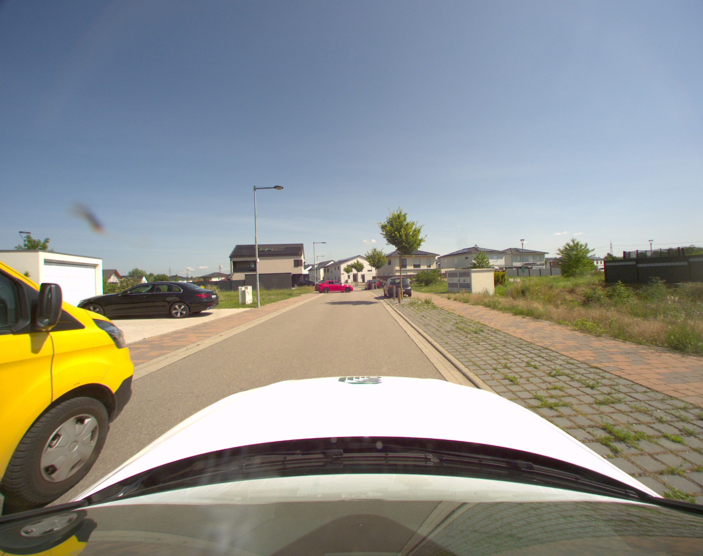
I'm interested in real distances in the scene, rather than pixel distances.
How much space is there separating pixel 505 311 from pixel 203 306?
11568 millimetres

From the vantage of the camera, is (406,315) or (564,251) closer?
(406,315)

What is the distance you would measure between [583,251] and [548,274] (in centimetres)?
1996

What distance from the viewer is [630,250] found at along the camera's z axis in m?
21.3

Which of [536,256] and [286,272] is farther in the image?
[536,256]

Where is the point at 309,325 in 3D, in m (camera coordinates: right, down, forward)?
(-1.52, 1.56, 8.45)

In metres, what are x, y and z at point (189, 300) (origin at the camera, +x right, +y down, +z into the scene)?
(-6.62, 0.94, 10.42)

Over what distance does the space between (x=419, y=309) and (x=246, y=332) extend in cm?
710

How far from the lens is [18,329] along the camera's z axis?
5.48ft

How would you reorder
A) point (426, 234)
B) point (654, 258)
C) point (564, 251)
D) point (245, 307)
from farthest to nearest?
point (564, 251), point (654, 258), point (426, 234), point (245, 307)

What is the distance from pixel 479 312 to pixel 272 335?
719 cm

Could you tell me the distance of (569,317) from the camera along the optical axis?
23.8 feet

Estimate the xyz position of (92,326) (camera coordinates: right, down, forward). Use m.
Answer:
(-2.22, 0.42, 2.21)

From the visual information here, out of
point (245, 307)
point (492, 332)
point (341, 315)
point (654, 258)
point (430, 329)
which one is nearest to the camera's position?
point (492, 332)

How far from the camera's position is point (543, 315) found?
778 centimetres

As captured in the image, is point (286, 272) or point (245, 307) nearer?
point (245, 307)

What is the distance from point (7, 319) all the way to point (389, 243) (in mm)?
14599

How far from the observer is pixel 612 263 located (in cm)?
2096

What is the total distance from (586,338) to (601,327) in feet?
4.06

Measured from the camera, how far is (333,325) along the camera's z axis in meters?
8.62

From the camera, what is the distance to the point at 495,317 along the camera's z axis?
8.35m

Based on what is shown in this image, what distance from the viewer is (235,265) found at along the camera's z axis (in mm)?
52530

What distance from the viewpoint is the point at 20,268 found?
1.77 metres
